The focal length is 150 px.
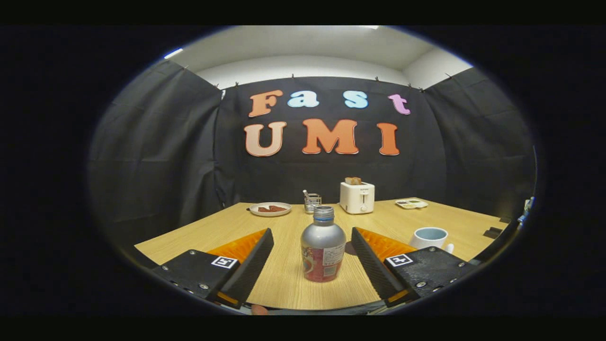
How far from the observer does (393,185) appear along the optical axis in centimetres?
80.3

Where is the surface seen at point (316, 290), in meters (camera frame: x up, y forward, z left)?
(-0.201, 0.176, -0.017)

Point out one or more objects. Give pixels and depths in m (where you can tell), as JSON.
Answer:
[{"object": "toaster", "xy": [357, 197], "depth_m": 0.585}, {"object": "bottle", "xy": [323, 246], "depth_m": 0.193}, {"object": "cup", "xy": [430, 237]}, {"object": "plate", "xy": [269, 209]}, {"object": "table", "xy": [284, 279], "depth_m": 0.206}]

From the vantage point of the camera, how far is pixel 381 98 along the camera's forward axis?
0.793m

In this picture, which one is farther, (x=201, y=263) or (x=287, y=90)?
(x=287, y=90)

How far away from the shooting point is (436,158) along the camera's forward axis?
77.6 centimetres

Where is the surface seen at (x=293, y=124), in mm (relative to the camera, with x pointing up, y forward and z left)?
(338, 833, 70)

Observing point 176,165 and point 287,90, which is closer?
point 176,165

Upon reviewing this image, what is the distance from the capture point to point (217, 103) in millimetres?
835

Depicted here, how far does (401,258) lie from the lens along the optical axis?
66 mm

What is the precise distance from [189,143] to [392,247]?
964 mm

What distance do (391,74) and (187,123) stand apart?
154.9 cm

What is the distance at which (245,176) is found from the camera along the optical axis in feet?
2.832

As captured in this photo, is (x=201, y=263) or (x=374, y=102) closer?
(x=201, y=263)

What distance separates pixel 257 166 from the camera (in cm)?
85.5

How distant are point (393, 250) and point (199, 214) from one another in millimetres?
958

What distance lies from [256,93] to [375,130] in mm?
803

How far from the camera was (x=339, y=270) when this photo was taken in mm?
209
